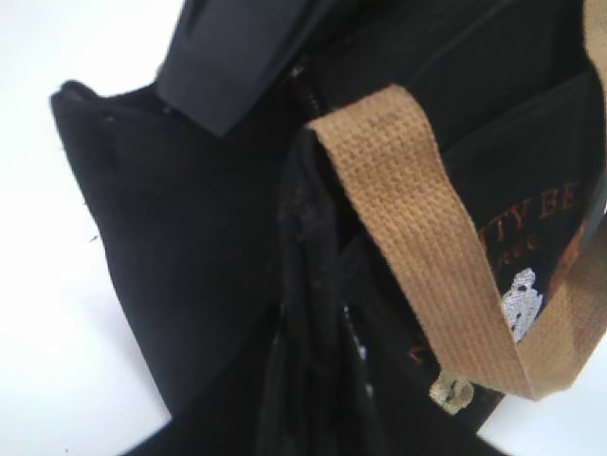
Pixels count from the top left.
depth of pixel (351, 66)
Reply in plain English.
Pixel (351, 66) has a depth from the camera of 0.099 meters.
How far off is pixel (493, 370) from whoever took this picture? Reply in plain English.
The z-distance from the camera to pixel (493, 370) is 0.124 meters.
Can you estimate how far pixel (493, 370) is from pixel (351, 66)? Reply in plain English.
Going straight from pixel (351, 66) to pixel (493, 370) covers 0.087 meters.
